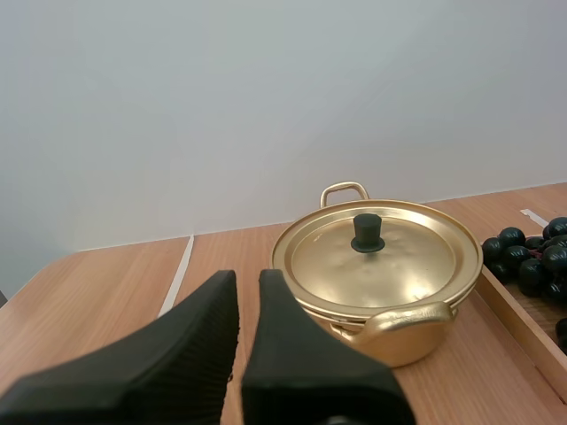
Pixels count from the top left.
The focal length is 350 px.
> Is the distance from the camera to pixel (189,241) smaller than the distance from the camera to pixel (442,331)? Yes or no?
no
> depth from camera for the table at (107,283)
I need it in millimetres.
Estimated at 435 millimetres.
> Report the depth difference of pixel (490,234) with respect to the lid at (382,260). I need it in millimetres.
I'd say 145 millimetres.
> From the lid at (382,260), how far is the table at (107,283) (millimetres)?
Estimated: 351 millimetres.
